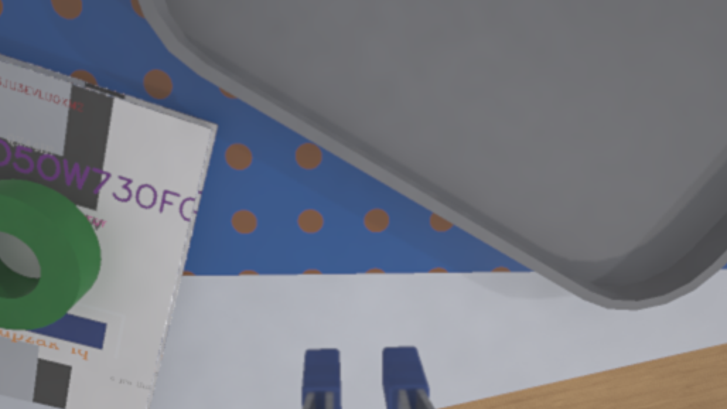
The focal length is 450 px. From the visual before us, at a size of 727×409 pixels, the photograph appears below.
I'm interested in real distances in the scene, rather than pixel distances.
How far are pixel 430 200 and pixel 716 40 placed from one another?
5.37 inches

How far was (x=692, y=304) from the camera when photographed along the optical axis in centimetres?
24.7

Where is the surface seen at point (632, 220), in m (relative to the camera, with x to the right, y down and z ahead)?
(0.130, 0.008, 0.225)

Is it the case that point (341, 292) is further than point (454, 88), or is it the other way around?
point (341, 292)

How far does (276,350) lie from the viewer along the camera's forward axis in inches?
9.45

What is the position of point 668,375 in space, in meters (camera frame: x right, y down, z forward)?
(0.937, 0.530, 1.422)

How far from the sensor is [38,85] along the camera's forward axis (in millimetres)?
177

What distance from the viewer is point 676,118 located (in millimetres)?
209

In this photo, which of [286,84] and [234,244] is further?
[234,244]

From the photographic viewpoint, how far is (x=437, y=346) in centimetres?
24.6

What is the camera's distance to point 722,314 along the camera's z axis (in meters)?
0.25

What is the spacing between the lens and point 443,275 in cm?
23.2

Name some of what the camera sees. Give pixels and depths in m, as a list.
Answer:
- book (98, 173): 0.190 m

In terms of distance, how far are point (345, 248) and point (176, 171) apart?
0.09 meters

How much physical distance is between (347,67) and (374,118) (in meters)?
0.02

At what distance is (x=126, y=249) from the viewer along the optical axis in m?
0.20

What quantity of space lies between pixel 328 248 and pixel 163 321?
0.295 ft
